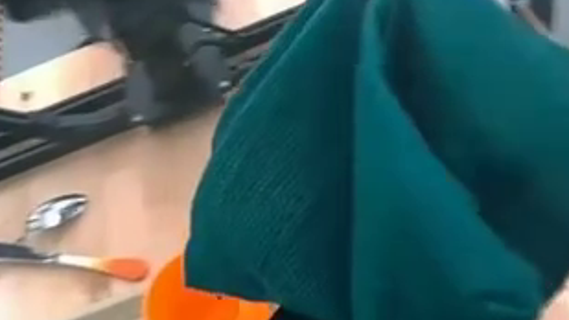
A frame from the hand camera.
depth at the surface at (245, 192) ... 86 millimetres.
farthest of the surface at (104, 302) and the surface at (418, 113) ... The surface at (104, 302).
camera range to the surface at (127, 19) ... 622 millimetres.
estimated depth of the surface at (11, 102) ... 819 millimetres.
